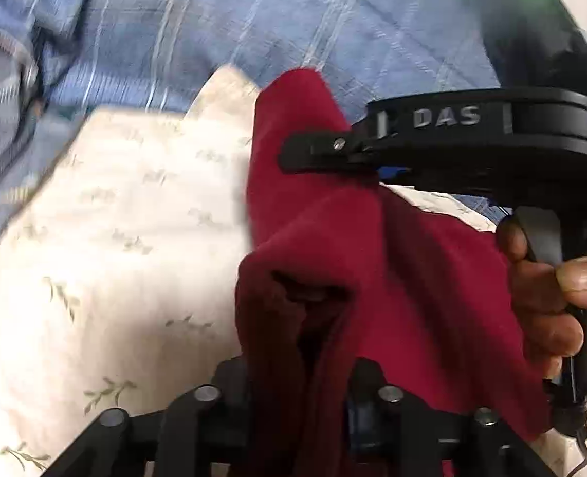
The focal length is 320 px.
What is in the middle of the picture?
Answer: It is a piece of dark red cloth, bunched up.
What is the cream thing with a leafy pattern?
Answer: It looks like a bed sheet.
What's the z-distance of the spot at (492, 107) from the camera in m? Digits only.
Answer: 0.071
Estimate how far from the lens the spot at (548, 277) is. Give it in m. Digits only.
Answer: 0.094
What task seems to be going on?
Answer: Handling a piece of cloth on a bed
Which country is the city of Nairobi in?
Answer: Nairobi is in Kenya.
